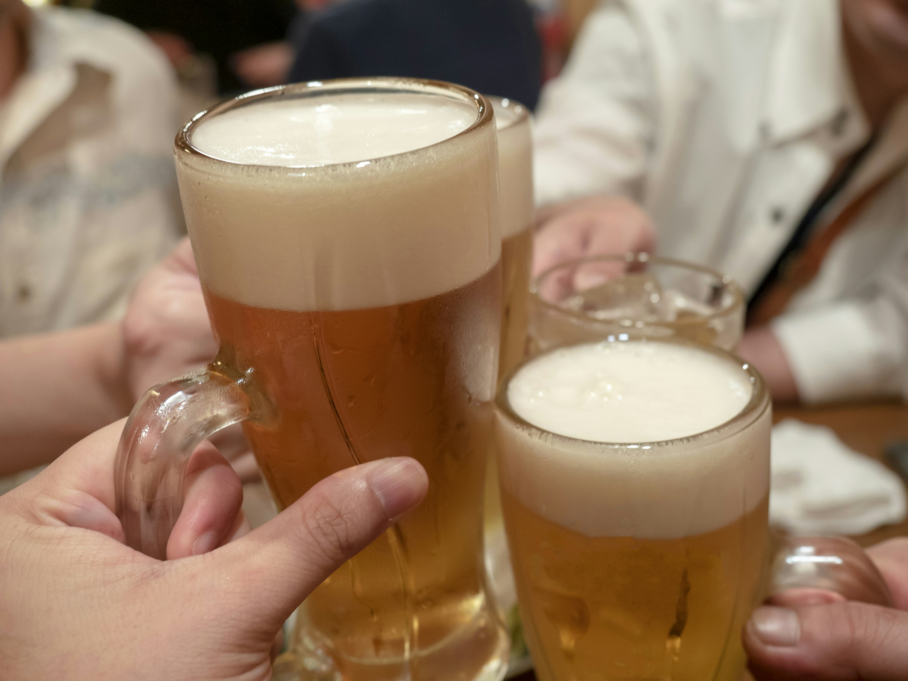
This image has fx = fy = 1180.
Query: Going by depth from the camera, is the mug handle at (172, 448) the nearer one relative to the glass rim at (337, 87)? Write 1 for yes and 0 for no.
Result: 1
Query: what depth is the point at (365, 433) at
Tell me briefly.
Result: Estimated at 31.1 cm.
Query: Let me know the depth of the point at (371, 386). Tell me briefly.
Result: 30.4 cm, roughly.
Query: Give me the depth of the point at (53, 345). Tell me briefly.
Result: 50.4 cm from the camera.
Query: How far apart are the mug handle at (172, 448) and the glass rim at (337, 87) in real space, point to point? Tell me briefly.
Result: Around 11.8 cm, point to point.
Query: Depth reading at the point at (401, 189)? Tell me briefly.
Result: I'd estimate 28.3 cm.
